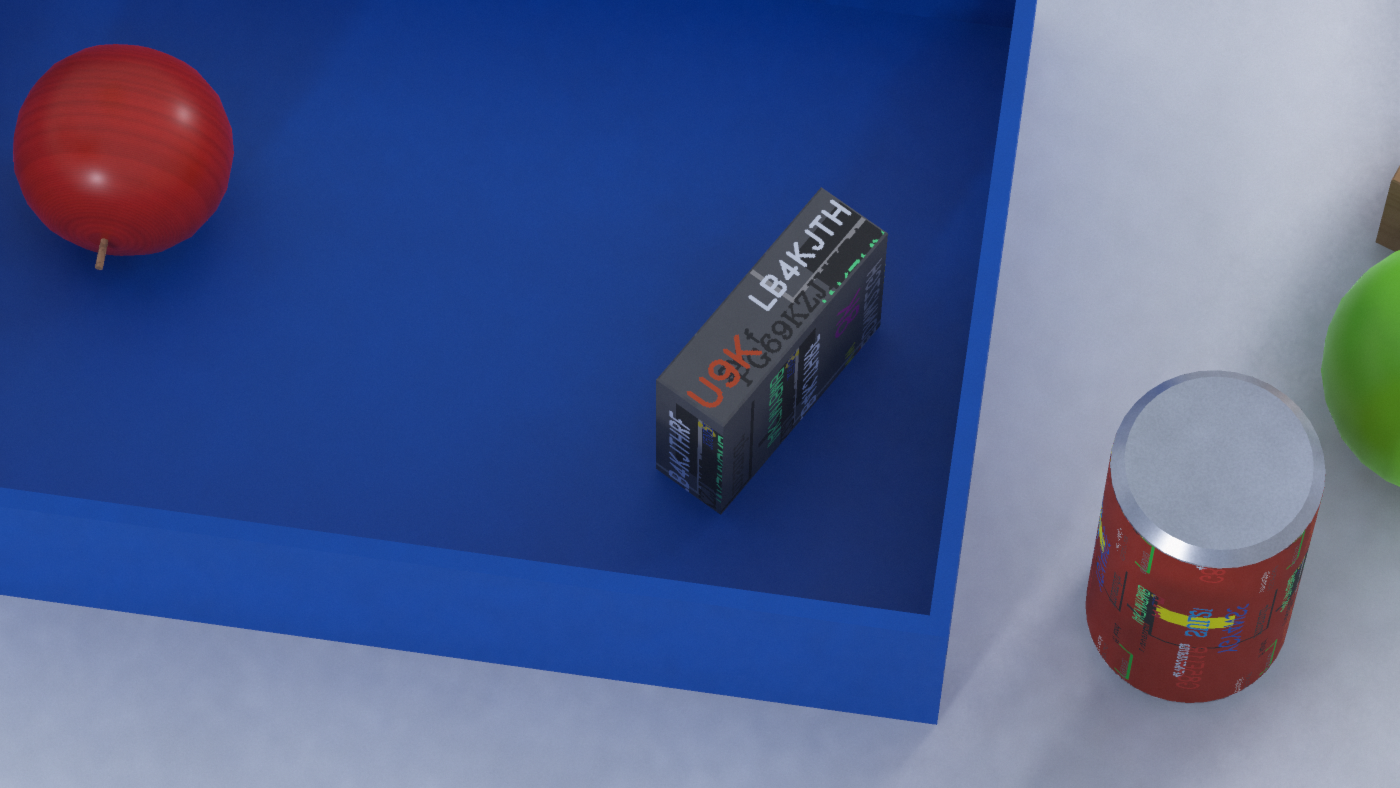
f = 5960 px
Query: Find the distance between the spot at x=536, y=63 and the camera.
Result: 6.6 feet.
Query: depth from camera for the box @ x=770, y=350
Result: 6.2 feet.
Query: what is distance of the can @ x=1203, y=535 to the camera
Result: 6.0 feet.
